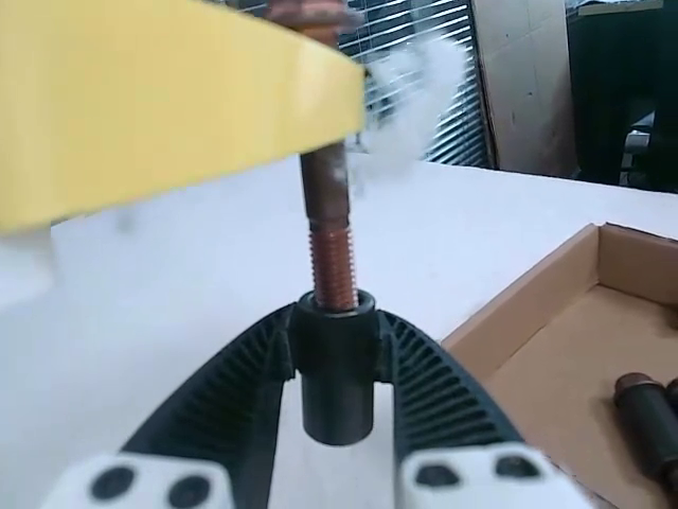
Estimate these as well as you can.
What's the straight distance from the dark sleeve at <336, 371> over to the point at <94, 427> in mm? 214 millimeters
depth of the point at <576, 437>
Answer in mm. 219 millimeters
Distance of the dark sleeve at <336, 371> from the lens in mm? 119 millimeters
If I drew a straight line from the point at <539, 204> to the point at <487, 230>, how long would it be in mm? 66 millimeters
